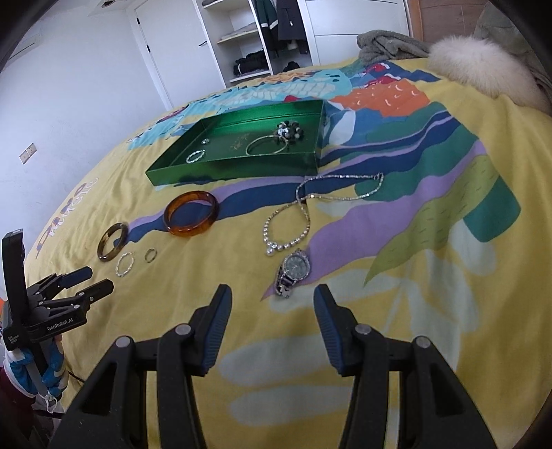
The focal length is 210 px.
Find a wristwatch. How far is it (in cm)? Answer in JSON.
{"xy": [294, 268], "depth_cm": 17.4}
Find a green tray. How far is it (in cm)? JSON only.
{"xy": [228, 131], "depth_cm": 41.6}
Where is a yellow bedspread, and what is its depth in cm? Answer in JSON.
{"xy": [447, 255], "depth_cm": 12.2}
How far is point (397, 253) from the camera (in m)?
0.151
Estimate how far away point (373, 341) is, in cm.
6.7
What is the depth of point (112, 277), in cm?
23.1
